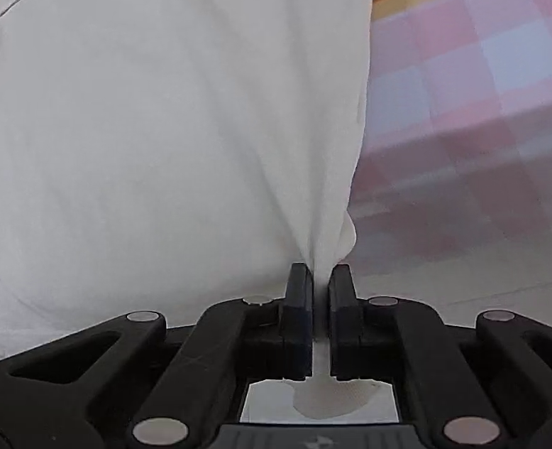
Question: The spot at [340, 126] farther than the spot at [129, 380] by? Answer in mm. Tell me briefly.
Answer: 101 mm farther.

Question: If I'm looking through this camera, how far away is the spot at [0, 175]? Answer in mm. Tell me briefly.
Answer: Depth: 307 mm.

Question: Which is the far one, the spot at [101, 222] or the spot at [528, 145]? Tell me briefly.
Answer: The spot at [101, 222], I'd say.

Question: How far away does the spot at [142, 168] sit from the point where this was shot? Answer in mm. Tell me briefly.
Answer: About 227 mm.

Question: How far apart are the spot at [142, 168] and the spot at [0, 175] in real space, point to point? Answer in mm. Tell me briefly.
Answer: Looks like 143 mm.

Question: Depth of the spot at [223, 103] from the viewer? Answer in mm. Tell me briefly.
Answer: Roughly 213 mm from the viewpoint.

